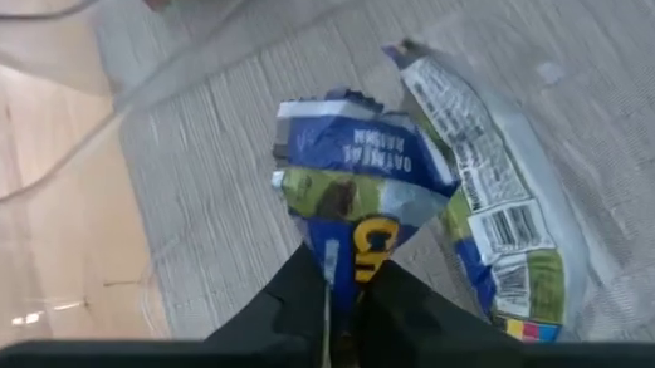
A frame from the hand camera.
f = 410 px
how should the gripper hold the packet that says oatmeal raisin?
gently, without crushing it
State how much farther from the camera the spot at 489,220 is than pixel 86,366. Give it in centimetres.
12.3 centimeters
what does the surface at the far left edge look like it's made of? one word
wood
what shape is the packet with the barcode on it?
it's long and narrow, with a slight curve.
